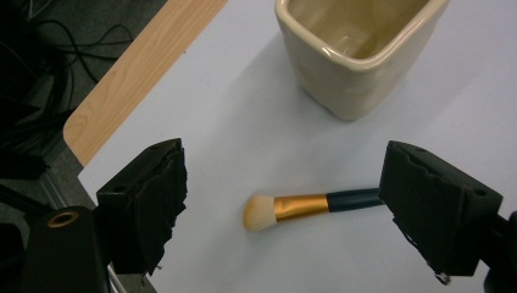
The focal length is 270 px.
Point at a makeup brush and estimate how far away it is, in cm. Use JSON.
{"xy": [268, 210], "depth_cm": 23.3}
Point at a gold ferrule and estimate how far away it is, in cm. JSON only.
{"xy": [295, 206], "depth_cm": 23.0}
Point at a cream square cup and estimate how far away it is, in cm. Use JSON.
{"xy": [356, 39], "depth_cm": 25.3}
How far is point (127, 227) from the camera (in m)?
0.066
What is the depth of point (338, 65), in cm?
15.1
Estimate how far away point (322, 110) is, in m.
0.254
